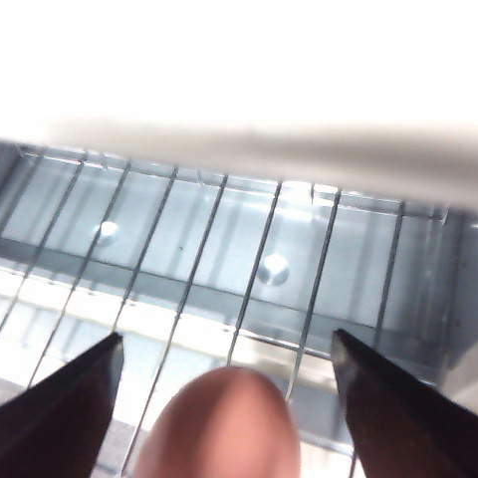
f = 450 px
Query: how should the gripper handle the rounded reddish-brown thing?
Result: Close on it slowly with light force, since it looks like an egg and could crack.
Query: To point the jaws dead-on at the egg seen at (219, 429), how much should they move horizontally and vertically in the gripper's frame? In millimetres, please.
Result: left 3 mm / down 25 mm
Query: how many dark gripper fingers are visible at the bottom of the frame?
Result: There are two dark gripper fingers.
Query: From the camera, how far is the egg seen at (219, 429)? In millimetres, please.
Result: 128 mm
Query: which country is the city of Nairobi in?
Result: Kenya
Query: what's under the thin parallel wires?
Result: A shiny silver-grey surface is under the wires.
